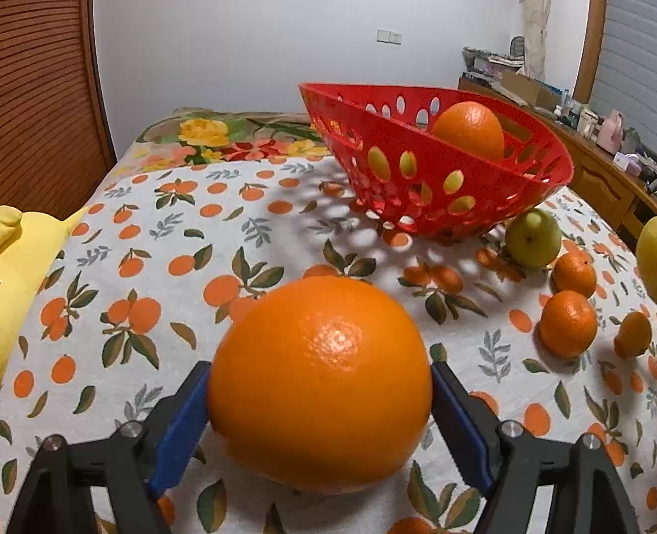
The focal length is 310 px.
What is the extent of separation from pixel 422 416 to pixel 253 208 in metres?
0.22

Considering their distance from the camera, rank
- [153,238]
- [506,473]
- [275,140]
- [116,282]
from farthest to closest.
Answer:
[275,140] > [153,238] > [116,282] > [506,473]

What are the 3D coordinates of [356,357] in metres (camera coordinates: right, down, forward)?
(0.007, 0.024, 0.080)

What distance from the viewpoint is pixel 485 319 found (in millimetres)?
184

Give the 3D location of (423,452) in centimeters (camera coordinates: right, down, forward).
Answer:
(4.6, 8.7, 12.2)

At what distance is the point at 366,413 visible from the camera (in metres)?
0.07

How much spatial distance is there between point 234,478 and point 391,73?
2.28 metres

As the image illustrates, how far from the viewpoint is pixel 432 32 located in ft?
5.19

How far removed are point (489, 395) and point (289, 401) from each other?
12.8cm

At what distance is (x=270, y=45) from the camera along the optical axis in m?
1.55

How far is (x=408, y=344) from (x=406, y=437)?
0.095ft

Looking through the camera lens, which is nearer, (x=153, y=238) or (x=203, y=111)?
(x=153, y=238)

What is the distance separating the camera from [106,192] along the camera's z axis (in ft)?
0.90

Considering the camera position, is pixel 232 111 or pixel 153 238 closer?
pixel 153 238

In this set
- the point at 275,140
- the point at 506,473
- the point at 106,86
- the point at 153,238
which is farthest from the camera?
the point at 106,86

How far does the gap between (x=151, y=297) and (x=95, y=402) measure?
8.0 centimetres

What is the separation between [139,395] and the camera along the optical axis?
0.425ft

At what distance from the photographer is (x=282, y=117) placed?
120.0 cm

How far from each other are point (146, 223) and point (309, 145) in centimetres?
91.8

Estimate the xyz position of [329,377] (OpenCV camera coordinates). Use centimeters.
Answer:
(0.0, 2.8, 7.6)

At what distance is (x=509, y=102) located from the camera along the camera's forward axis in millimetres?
1407

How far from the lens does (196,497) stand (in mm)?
98

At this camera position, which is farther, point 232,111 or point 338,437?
point 232,111
